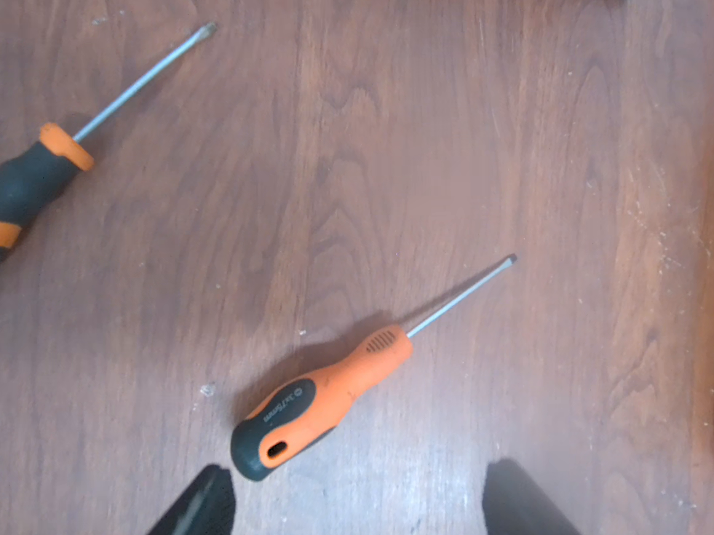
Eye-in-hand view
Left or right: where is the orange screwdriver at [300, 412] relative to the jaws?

left

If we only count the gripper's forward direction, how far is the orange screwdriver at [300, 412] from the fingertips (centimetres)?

5.4 centimetres

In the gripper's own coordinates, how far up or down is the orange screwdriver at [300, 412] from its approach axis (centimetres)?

4.1 centimetres down

